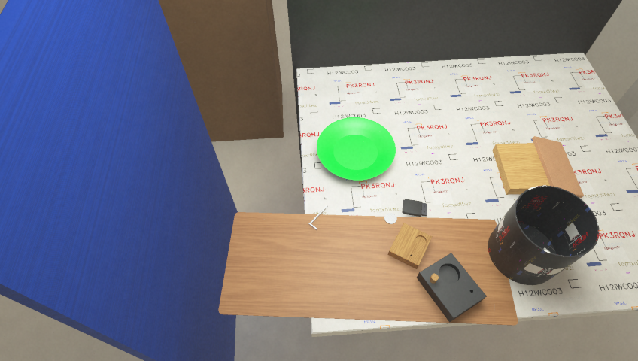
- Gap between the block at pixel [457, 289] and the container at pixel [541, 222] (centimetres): 6.8 centimetres
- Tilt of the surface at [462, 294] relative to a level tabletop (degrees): 0°
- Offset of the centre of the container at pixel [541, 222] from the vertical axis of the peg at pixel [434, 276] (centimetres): 20.4 centimetres
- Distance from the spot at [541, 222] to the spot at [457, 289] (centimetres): 23.4 centimetres
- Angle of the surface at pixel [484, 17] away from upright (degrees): 0°
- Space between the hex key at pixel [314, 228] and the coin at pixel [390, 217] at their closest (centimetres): 12.1 centimetres
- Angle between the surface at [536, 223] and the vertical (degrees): 2°
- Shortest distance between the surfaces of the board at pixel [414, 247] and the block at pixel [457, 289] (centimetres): 1.3 centimetres
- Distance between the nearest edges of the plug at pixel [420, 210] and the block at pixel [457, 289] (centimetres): 9.8 centimetres
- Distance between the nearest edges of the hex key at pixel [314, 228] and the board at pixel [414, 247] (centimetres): 15.1 centimetres
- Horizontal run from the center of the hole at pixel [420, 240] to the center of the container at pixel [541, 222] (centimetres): 20.3 centimetres
